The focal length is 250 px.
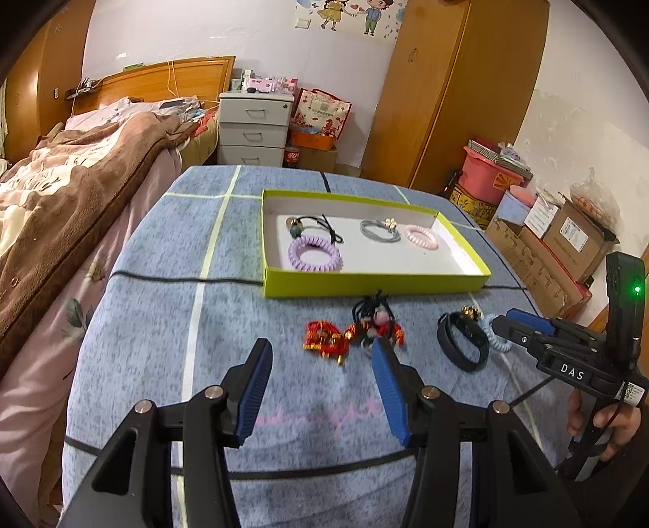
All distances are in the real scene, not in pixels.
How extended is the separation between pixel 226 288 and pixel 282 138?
49.92 inches

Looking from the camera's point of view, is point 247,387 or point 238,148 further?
point 238,148

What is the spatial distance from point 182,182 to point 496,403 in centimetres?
43.4

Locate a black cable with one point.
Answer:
(183, 280)

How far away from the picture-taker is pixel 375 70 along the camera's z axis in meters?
1.262

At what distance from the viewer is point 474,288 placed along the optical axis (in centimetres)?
27.9

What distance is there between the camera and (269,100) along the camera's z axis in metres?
1.018

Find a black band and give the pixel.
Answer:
[463, 341]

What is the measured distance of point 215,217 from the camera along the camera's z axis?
28.1 cm

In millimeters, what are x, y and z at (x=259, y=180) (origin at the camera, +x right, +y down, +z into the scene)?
(-99, -161, 377)

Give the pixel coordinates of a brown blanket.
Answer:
[81, 183]

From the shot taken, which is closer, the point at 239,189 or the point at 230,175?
the point at 239,189

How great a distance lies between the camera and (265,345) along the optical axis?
0.111m

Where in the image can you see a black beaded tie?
[308,228]

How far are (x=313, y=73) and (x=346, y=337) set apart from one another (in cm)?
179.2

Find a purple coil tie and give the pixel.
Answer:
[314, 254]

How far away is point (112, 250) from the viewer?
387 mm

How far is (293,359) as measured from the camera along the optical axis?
180 millimetres

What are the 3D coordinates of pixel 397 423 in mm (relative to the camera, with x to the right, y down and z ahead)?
(26, 48, 71)

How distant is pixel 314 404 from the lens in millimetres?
157

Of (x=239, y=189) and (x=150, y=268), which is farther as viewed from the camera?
(x=239, y=189)

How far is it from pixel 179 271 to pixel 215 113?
1395mm

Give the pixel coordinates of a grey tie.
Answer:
(379, 230)
